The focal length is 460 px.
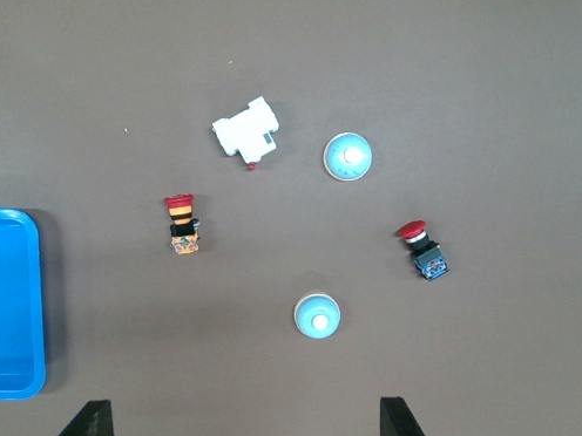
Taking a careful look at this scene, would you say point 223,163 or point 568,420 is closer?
point 223,163

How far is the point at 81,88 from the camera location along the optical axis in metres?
0.603

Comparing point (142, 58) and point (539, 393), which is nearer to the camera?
point (142, 58)

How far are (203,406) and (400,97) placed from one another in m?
0.515

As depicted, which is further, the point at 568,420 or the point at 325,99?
the point at 568,420

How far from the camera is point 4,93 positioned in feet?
1.961

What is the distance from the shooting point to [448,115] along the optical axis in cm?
62.9

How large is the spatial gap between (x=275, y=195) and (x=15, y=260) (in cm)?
37.0

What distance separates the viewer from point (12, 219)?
0.579m

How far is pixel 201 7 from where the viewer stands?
603 millimetres

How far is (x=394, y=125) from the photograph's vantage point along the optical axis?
62.7cm

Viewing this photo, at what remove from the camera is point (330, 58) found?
616mm

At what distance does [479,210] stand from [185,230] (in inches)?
15.89

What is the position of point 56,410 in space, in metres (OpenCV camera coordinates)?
(-0.341, 0.281, 0.631)

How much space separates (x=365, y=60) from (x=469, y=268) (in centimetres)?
32.2

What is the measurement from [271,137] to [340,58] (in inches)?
5.74

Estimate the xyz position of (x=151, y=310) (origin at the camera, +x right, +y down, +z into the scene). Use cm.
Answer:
(-19.6, 13.0, 62.7)

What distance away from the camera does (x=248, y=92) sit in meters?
0.614

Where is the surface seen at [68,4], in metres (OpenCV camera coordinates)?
(-0.291, -0.280, 0.594)

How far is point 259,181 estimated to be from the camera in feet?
2.044

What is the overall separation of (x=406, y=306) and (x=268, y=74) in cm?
37.3
